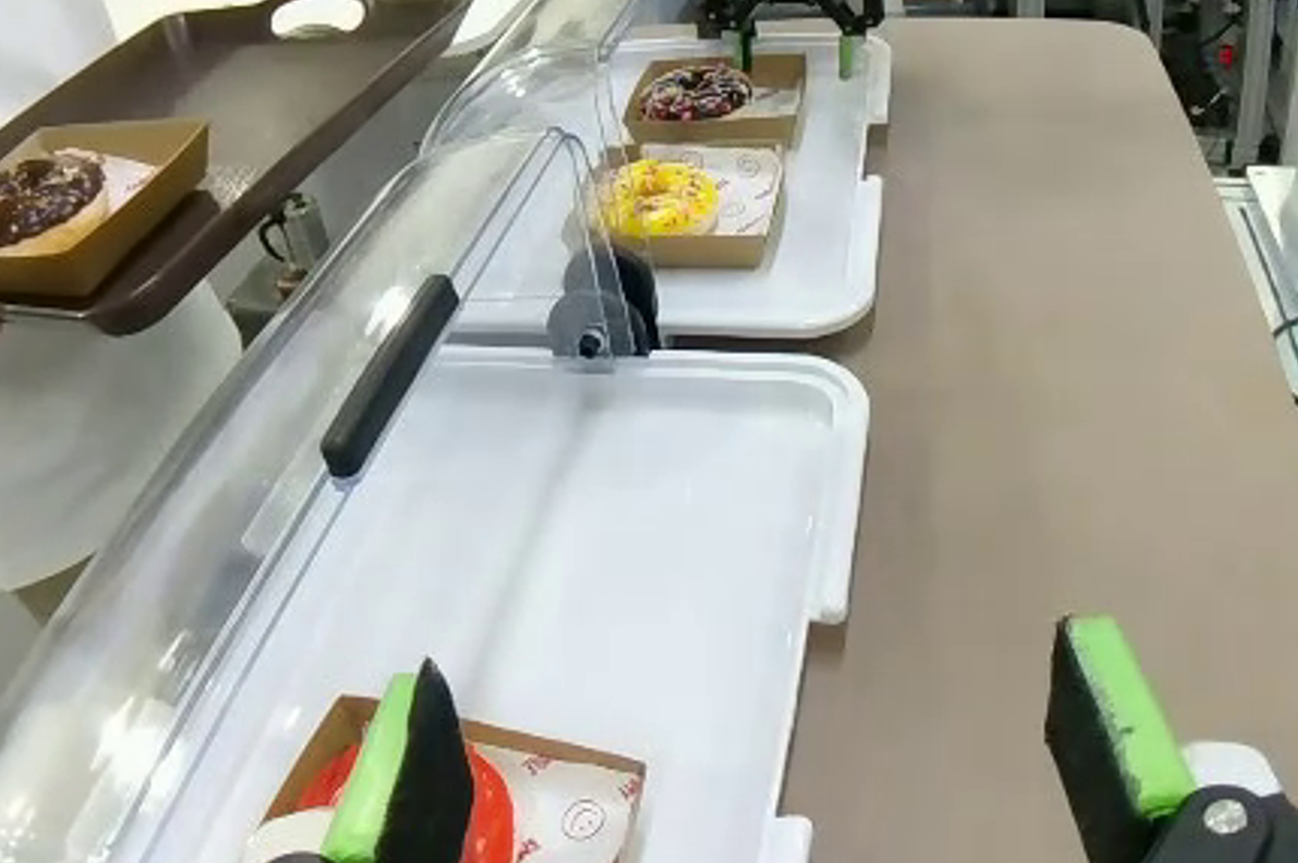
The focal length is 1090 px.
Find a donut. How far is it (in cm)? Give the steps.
Pixel: (707, 92)
Edge pixels: (647, 92), (753, 92)
Span in pixels = 753 - 647 = 106 px
Physical span ≈ 8.6 cm
Distance = focal length × physical span / span in pixels = 1090 × 8.6 / 106 = 88.4 cm
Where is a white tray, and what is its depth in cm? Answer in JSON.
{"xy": [620, 629], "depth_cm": 49.4}
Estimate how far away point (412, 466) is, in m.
0.599
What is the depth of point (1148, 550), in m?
0.493
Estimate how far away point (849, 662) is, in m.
0.471
